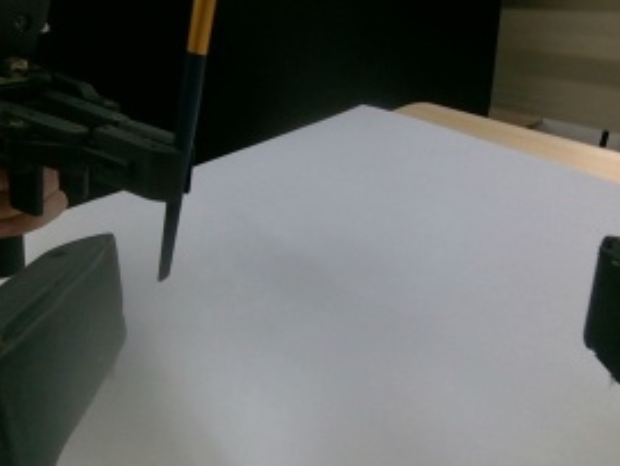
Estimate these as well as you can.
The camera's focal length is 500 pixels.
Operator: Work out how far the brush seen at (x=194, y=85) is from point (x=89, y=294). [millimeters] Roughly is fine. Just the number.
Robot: 127
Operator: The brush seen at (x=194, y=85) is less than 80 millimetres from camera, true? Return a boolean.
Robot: False
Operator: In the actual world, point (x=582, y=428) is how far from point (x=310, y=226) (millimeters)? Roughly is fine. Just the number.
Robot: 243
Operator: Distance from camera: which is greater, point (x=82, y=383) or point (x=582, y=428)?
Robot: point (x=582, y=428)
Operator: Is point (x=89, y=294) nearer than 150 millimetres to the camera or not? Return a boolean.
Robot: True
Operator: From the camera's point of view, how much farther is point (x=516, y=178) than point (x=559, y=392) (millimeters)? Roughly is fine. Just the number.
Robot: 189
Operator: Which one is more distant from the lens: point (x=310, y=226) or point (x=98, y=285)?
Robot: point (x=310, y=226)
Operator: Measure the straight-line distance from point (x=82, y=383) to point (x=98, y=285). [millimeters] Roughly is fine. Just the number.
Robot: 15
